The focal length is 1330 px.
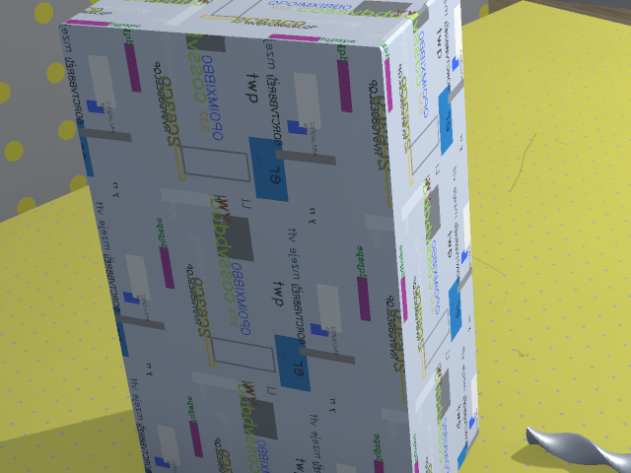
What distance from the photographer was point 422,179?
367mm

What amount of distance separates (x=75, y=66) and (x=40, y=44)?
11.67 inches

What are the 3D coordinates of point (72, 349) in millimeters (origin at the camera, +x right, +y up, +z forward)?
(-95, -44, 522)

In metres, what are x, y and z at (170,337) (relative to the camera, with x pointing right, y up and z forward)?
(-0.045, -0.031, 0.407)

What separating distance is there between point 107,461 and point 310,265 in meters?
0.131

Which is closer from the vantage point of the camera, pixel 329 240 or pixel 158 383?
pixel 329 240

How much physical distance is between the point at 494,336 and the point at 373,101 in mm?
188

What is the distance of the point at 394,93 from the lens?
1.116 feet

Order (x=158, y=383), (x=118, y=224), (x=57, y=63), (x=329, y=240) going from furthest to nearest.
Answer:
(x=57, y=63)
(x=158, y=383)
(x=118, y=224)
(x=329, y=240)

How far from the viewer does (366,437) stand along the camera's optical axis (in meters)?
0.393

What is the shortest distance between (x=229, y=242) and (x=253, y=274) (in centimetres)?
1.2

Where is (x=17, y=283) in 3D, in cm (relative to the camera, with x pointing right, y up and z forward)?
(-12.9, -2.0, 57.3)

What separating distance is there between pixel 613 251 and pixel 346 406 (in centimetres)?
20.0

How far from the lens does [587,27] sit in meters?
0.777

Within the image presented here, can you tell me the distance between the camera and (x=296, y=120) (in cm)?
34.9

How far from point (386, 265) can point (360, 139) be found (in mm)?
37

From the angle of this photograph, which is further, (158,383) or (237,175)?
(158,383)

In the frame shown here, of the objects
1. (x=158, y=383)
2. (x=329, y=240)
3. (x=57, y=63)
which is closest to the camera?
(x=329, y=240)

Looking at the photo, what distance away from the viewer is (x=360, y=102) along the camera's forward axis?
338 mm

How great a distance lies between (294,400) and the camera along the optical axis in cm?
39.8

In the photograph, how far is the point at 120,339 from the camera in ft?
1.369

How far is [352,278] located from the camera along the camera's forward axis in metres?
0.366
